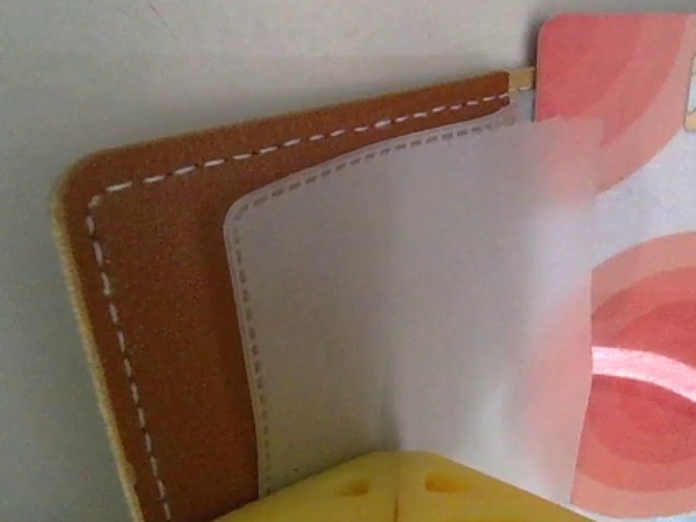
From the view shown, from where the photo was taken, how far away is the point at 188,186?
0.069m

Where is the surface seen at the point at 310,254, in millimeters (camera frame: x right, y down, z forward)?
(-4, -1, 76)

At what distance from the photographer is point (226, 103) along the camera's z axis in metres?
0.073

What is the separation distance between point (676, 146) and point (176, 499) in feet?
0.258

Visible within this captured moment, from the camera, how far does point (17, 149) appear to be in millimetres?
65

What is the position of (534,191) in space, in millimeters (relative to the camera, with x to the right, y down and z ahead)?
(25, -9, 85)

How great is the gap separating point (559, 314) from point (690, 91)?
0.035 m

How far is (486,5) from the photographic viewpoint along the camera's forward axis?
0.272 ft

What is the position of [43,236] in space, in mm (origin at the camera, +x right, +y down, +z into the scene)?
(-31, -3, 69)

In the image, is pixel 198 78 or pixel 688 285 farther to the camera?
pixel 688 285

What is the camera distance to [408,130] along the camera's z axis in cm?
7.8

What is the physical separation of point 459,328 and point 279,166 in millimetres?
33

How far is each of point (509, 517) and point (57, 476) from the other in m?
0.051

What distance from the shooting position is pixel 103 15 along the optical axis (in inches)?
2.55

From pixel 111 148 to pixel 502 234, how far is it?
0.048m

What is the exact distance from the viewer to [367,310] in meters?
0.081

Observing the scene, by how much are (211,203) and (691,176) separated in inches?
2.60

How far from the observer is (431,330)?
0.279ft

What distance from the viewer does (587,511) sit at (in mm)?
107
